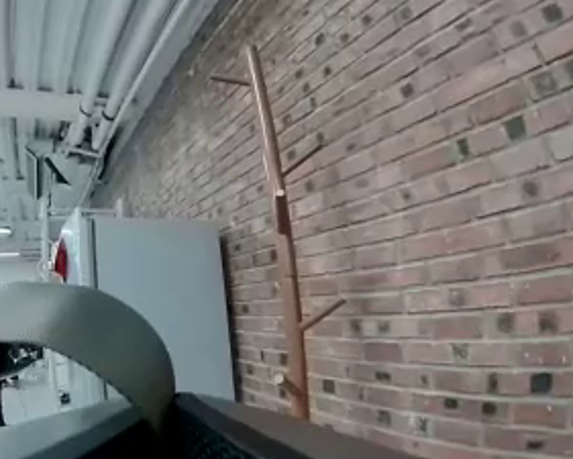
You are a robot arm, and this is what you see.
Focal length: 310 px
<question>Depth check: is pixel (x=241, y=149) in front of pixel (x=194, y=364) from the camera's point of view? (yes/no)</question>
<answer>No</answer>
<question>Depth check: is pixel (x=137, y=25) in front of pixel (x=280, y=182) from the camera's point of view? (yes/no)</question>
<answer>No</answer>
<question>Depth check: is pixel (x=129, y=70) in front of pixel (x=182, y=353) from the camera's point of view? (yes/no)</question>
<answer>No</answer>
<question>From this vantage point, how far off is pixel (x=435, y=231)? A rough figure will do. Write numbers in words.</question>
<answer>Six hundred ninety-three millimetres</answer>
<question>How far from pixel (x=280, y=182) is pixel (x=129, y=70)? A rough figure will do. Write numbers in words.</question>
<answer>One thousand four hundred ninety-nine millimetres</answer>
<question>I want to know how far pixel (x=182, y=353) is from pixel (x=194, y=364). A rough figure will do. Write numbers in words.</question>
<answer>Sixty-two millimetres</answer>
